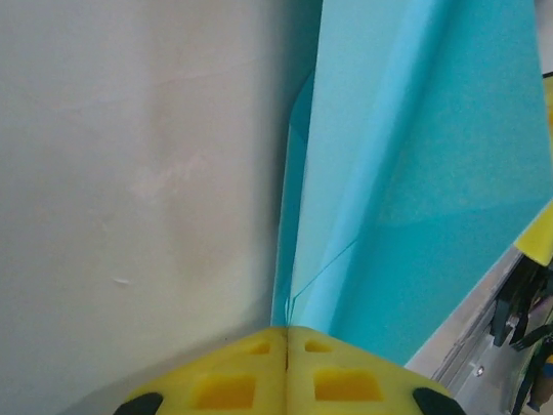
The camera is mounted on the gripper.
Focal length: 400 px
Operator: Distance of the point at (196, 192) relative to the point at (156, 375)?
[a] 0.009 m
[b] 0.081 m
[c] 0.018 m
[d] 0.039 m
Robot: [d]
Operator: Distance of the point at (152, 280) relative to the point at (17, 139)?
[a] 0.105 m
[b] 0.058 m
[c] 0.033 m
[d] 0.189 m
Robot: [c]
Operator: Distance of the point at (515, 297) relative to the point at (523, 304)?
[a] 0.011 m
[b] 0.066 m
[c] 0.020 m
[d] 0.036 m
Robot: [d]
Operator: Would you say the point at (523, 304) or the point at (196, 192) is farther from the camera?
[a] the point at (196, 192)
[b] the point at (523, 304)
Robot: [b]
